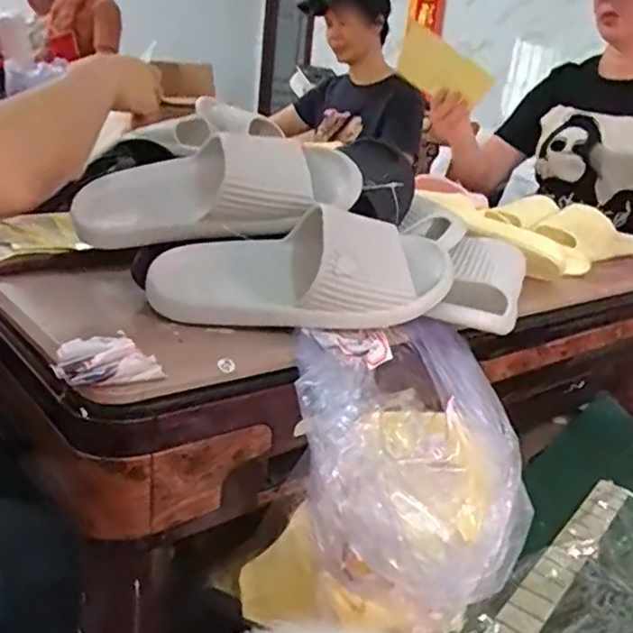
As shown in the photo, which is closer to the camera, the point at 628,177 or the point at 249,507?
the point at 249,507

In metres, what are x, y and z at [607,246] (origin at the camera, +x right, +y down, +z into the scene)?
(0.484, -0.116, 1.079)

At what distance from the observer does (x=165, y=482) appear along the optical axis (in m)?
0.46

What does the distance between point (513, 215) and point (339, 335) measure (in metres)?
0.71

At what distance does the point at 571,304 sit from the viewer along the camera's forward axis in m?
0.79

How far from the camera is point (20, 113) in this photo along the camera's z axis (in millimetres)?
541

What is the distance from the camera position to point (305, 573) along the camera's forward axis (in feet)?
1.85

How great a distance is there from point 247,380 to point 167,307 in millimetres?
109

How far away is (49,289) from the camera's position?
0.64 m

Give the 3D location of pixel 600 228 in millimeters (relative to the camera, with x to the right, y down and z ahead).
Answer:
(473, -146, 1077)

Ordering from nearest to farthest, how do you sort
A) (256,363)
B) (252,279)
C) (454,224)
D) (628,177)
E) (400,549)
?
(400,549), (256,363), (252,279), (454,224), (628,177)

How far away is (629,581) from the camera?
0.68 meters

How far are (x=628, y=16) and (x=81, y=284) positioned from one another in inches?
48.55

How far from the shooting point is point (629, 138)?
4.671 feet

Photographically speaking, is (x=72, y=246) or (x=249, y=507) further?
(x=72, y=246)

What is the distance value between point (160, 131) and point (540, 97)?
960mm

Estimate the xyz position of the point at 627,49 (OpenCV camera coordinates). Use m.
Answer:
(0.673, -0.579, 1.403)

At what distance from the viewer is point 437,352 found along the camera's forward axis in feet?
2.00

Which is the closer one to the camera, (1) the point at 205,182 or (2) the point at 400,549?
(2) the point at 400,549

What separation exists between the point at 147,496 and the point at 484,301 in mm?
341

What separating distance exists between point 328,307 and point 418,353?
0.12 m

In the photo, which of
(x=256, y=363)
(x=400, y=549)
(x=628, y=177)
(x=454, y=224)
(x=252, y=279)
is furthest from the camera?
(x=628, y=177)

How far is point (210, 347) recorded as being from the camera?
51.4cm
